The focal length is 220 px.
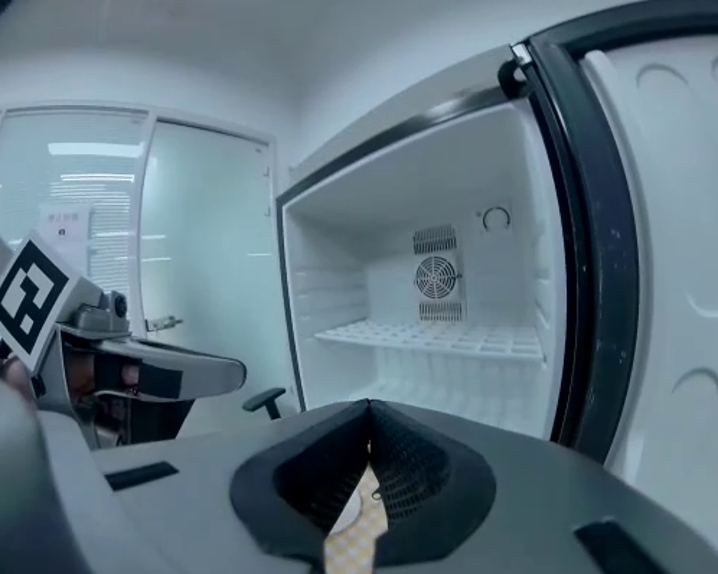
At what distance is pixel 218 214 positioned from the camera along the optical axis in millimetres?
1310

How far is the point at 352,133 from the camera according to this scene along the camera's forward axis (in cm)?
136.2

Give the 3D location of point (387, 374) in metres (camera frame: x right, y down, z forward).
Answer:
(0.067, 0.212, 0.502)

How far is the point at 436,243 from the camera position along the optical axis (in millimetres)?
406

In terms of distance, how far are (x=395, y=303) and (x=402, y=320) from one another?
41mm

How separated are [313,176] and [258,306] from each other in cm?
138.0

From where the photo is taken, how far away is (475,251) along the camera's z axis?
0.36m

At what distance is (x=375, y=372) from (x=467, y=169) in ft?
1.52

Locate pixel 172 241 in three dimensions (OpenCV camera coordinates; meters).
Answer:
(-1.119, -0.281, 1.088)

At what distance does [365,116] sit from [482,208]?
4.244 ft

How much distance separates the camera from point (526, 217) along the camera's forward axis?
0.905 ft

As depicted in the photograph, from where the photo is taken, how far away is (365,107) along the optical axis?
119.0 cm

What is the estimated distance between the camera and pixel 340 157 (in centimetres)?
27.2

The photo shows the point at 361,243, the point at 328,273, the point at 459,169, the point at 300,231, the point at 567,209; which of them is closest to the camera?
the point at 567,209

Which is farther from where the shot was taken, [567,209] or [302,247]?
[302,247]

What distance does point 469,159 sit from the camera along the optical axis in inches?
8.81

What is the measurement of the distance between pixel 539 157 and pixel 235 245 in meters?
1.62

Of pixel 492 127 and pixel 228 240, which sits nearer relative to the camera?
pixel 492 127

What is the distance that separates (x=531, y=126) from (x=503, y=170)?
11.4 centimetres

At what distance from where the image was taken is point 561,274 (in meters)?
0.13

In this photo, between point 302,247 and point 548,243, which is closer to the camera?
point 548,243

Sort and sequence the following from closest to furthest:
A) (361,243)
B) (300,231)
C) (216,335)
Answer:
1. (300,231)
2. (361,243)
3. (216,335)

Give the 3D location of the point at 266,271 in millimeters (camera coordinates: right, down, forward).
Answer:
(-686, -115, 1555)
